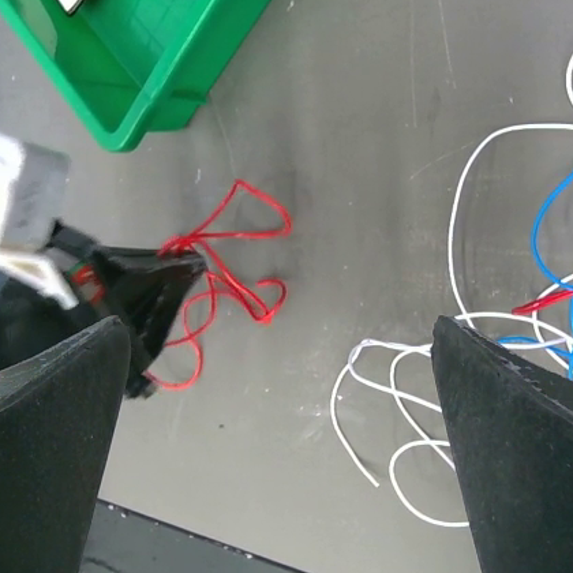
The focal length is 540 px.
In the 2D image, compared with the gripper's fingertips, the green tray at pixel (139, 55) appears higher.
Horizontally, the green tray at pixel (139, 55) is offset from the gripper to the left.
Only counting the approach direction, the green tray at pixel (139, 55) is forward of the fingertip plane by 26.7 cm.
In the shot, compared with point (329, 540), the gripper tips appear higher.
